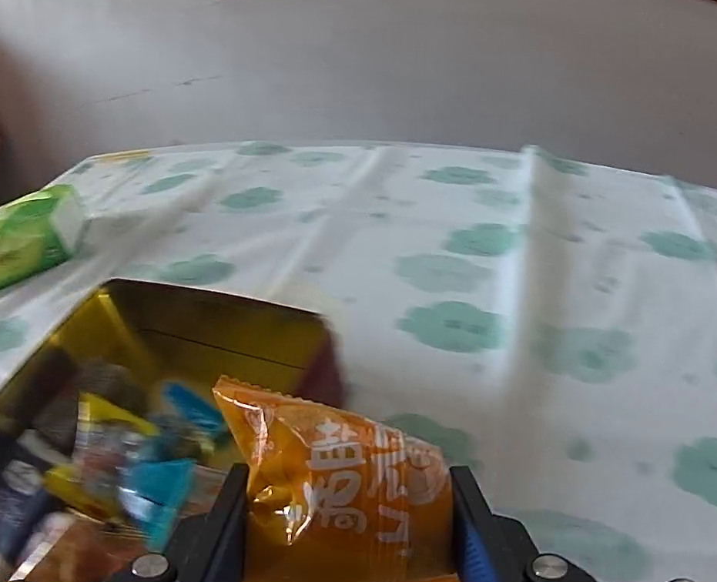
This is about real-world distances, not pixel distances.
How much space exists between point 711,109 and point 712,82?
0.217 ft

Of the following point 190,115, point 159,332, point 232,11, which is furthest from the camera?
point 190,115

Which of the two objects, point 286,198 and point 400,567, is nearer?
point 400,567

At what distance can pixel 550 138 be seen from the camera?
40.54 inches

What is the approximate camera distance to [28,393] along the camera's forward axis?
0.758 feet

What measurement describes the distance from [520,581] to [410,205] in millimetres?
363

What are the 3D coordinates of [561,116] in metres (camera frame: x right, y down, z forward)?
(0.472, -0.420, 0.989)

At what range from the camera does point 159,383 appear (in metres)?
0.273

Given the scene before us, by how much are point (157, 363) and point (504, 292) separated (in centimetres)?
23.2

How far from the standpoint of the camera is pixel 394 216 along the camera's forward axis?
394 mm

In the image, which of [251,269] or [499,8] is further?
[499,8]

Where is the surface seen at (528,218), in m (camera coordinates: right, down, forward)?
(0.131, -0.058, 0.347)

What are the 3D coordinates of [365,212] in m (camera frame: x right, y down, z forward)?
(0.006, -0.067, 0.401)

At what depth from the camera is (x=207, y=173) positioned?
51.7 centimetres

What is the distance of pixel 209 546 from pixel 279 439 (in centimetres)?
2.9

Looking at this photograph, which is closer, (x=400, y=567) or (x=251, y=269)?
(x=400, y=567)

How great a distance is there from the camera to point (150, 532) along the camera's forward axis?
6.71 inches

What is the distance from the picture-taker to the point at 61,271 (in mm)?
408

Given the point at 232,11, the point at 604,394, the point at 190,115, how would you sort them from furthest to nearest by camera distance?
the point at 190,115 → the point at 232,11 → the point at 604,394

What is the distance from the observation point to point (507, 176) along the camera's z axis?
43.7 cm

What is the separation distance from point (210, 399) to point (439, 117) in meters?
1.027

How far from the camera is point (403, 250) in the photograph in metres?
0.352

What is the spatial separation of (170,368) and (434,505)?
234 millimetres
